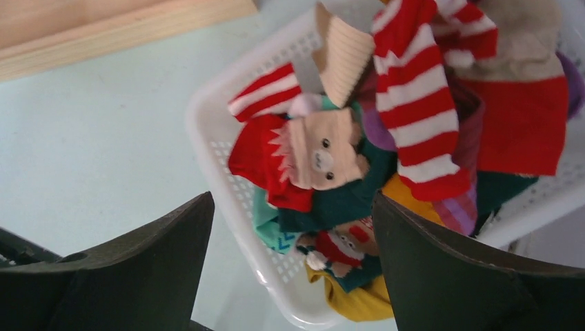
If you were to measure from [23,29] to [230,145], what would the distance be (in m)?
0.451

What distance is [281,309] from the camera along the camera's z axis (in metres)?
0.275

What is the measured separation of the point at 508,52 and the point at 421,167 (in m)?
0.123

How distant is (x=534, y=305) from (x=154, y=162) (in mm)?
450

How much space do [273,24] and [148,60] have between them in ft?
0.640

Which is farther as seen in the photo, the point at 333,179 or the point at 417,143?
the point at 333,179

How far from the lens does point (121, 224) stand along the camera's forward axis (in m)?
0.433

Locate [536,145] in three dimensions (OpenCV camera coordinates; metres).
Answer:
(0.181, -0.015, 0.220)

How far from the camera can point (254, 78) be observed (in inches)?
12.09

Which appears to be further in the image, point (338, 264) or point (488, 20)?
point (338, 264)

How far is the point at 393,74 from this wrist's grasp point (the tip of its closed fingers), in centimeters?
12.3

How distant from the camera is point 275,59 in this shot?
0.983 ft

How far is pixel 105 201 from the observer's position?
0.441 m

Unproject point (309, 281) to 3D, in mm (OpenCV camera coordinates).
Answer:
(14, 116, 298)

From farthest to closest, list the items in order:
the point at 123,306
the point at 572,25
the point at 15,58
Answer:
the point at 15,58, the point at 572,25, the point at 123,306

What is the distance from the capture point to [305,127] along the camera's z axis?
297mm

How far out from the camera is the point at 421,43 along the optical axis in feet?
0.647

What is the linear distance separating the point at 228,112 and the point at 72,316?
0.928 feet

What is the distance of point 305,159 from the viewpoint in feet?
0.918

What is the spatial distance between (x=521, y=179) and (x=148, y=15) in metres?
0.454

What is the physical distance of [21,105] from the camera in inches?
18.98

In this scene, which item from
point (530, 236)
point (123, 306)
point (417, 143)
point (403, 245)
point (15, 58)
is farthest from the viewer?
point (15, 58)

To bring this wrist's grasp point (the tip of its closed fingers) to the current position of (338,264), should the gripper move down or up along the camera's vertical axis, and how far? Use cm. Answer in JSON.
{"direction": "down", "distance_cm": 7.4}

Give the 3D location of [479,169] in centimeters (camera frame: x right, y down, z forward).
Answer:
(15.3, 0.3, 24.4)

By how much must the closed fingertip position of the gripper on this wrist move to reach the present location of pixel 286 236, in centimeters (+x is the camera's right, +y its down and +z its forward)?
(-0.7, 5.4, 14.8)

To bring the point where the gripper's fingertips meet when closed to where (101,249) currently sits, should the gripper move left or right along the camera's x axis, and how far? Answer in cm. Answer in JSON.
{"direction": "left", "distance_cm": 5.2}

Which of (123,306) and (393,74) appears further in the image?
(393,74)
